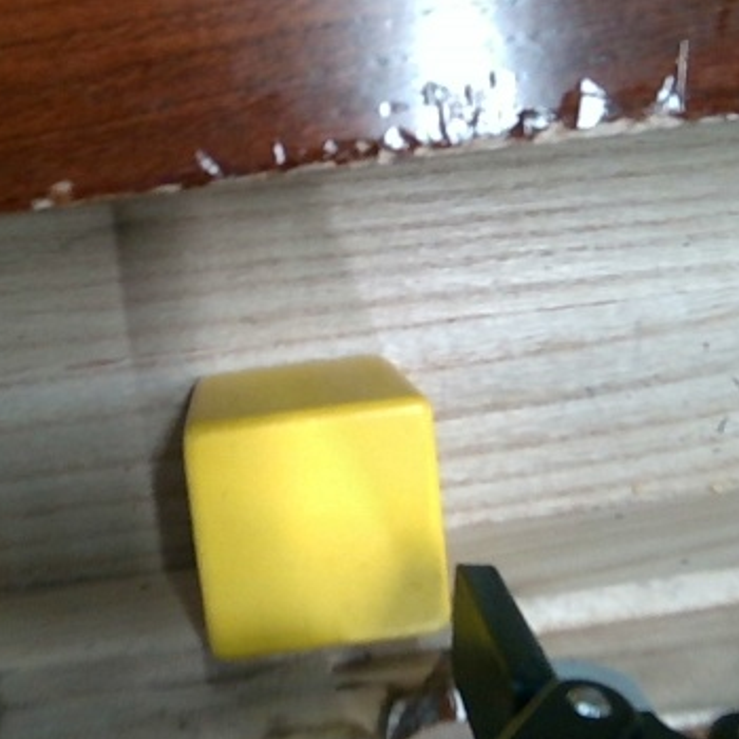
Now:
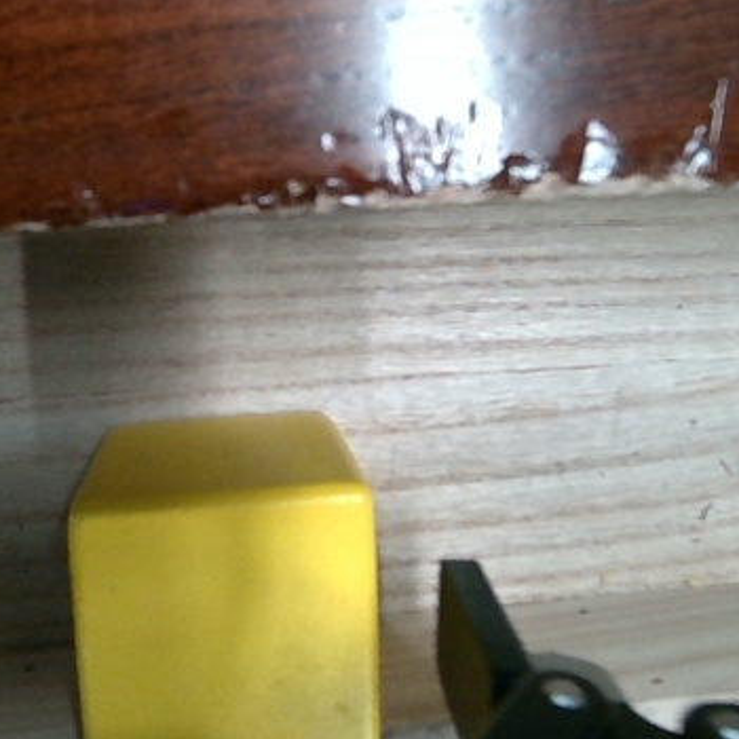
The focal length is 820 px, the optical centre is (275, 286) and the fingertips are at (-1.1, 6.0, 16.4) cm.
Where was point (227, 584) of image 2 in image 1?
[315, 485]
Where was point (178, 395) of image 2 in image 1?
[254, 348]
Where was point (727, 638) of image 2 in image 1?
out of view
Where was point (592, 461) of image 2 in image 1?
[618, 385]
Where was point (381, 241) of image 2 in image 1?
[420, 204]
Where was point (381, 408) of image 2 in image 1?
[430, 349]
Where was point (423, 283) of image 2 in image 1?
[459, 238]
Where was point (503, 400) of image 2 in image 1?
[536, 335]
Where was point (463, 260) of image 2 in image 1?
[493, 216]
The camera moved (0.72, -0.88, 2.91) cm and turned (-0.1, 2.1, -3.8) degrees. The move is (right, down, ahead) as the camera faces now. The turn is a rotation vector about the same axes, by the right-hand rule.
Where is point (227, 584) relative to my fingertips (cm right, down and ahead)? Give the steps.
Match in image 1: (315, 485)
Lens distortion: small
Corrected for the turn = (315, 485) rotated by (0.1, -2.1, 3.8) degrees = (272, 485)
Disparity in y = 485 − 584 = -99 px
Pixels from centre = 485 − 286 = 199 px
Depth = (focal length × move down − pixels from centre × move ahead) / disparity = (820 × (-0.88) − 199 × 2.91) / (-99) = (-721.6 − 579.09) / (-99) = -1300.69 / (-99) = 13.1 cm
Right of the camera = (x − centre x) × depth / focal length = (227 − 275) × 13.1 / 820 = -0.8 cm
Down from the camera = (y − centre y) × depth / focal length = (584 − 286) × 13.1 / 820 = 4.8 cm
From the fingertips = (right, down, depth) − fingertips = (-0.8, 4.8, 13.1) − (-1.1, 6.0, 16.4) = (0.3, -1.2, -3.3) cm
Would closing now pinch that exact spot? maybe
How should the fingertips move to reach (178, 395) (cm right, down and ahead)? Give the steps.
Match in image 1: (254, 348)
Lens distortion: small
Corrected for the turn = (254, 348) rotated by (0.1, -2.1, 3.8) degrees = (220, 344)
Disparity in y = 344 − 395 = -51 px
Pixels from centre = 344 − 286 = 58 px
Depth = (focal length × move down − pixels from centre × move ahead) / disparity = (820 × (-0.88) − 58 × 2.91) / (-51) = (-721.6 − 168.78) / (-51) = -890.38 / (-51) = 17.5 cm
Right of the camera = (x − centre x) × depth / focal length = (178 − 275) × 17.5 / 820 = -2.1 cm
Down from the camera = (y − centre y) × depth / focal length = (395 − 286) × 17.5 / 820 = 2.3 cm
From the fingertips = (right, down, depth) − fingertips = (-2.1, 2.3, 17.5) − (-1.1, 6.0, 16.4) = (-1.0, -3.7, 1.1) cm
Would closing now pinch that exact spot? no
